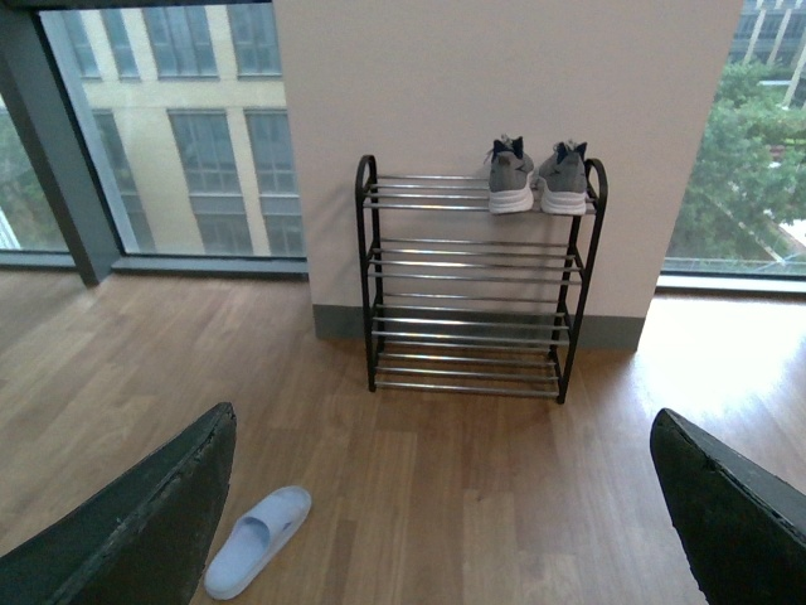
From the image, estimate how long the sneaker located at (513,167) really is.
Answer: It's about 13.7 centimetres long.
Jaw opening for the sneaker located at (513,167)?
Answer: I'd estimate 8.1 centimetres.
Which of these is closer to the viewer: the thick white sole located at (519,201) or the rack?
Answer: The thick white sole.
